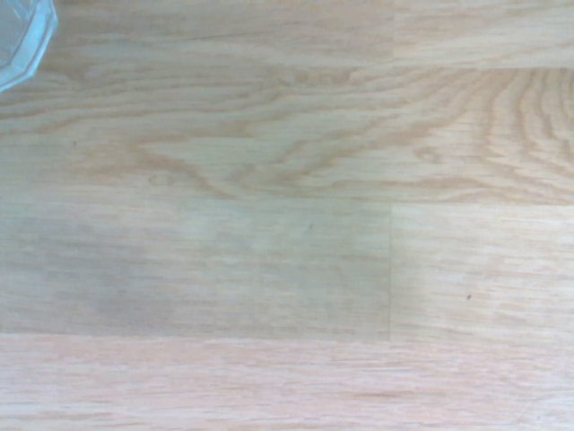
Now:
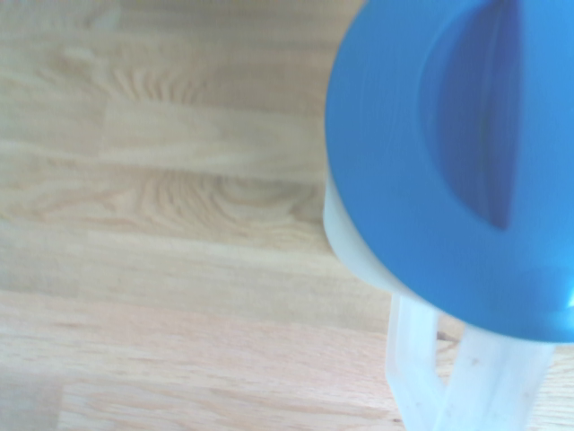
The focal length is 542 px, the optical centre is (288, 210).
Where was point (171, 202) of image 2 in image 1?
[550, 134]
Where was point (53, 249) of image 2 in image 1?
[328, 247]
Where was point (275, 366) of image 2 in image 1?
out of view
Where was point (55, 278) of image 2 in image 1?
[340, 304]
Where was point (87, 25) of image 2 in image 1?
out of view
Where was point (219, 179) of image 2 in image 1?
out of view
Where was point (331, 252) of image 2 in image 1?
out of view
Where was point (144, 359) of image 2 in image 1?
out of view
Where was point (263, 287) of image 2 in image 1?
out of view
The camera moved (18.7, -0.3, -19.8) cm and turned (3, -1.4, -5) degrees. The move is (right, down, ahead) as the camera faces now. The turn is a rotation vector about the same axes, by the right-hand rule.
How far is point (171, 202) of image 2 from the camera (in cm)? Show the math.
Same point in image 1: (550, 134)
Lens distortion: small
Corrected for the turn = (550, 134) rotated by (-3, 1.4, 5) degrees = (570, 186)
Shift in x = 570 − 171 = 399 px
Pixels from centre = 570 − 288 = 282 px
Depth = (focal length × move right − pixels from centre × move ahead) ÷ shift = (542 × 18.7 − 282 × (-19.8)) ÷ 399 = (10135.4 − (-5583.6)) ÷ 399 = 15719 ÷ 399 = 39.4 cm
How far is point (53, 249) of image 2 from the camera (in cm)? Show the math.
Same point in image 1: (328, 247)
Lens distortion: small
Corrected for the turn = (328, 247) rotated by (-3, 1.4, 5) degrees = (337, 280)
Shift in x = 337 − 53 = 284 px
Pixels from centre = 337 − 288 = 49 px
Depth = (focal length × move right − pixels from centre × move ahead) ÷ shift = (542 × 18.7 − 49 × (-19.8)) ÷ 284 = (10135.4 − (-970.2)) ÷ 284 = 11105.6 ÷ 284 = 39.1 cm
